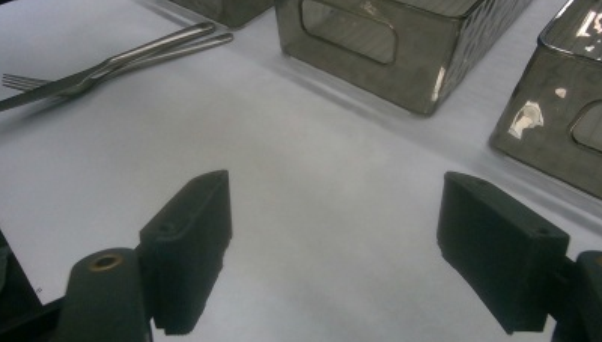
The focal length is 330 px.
The distance from the camera to the spot at <488, 196> comes out to 3.2 inches.
The spot at <136, 183> has a depth from the camera of 8.7 inches.
Relative to the camera, the fork at pixel <82, 86> sits at a depth of 11.0 inches.
The Euclidean distance from the fork at pixel <82, 86> to the spot at <432, 225> measures 11.7 inches.
The estimated depth of the spot at <234, 335> from the camera is 6.3 inches.
Checking the spot at <432, 225> against the spot at <461, 95>, the farther from the camera turns out to be the spot at <461, 95>.
Straight-line distance, the spot at <461, 95> to the spot at <136, 183>: 9.6 inches.
